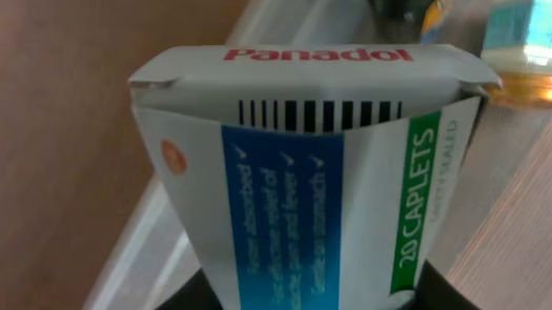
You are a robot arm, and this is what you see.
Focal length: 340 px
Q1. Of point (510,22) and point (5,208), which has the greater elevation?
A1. point (510,22)

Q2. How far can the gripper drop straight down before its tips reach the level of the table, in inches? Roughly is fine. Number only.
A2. 4

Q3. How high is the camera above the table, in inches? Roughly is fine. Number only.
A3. 8

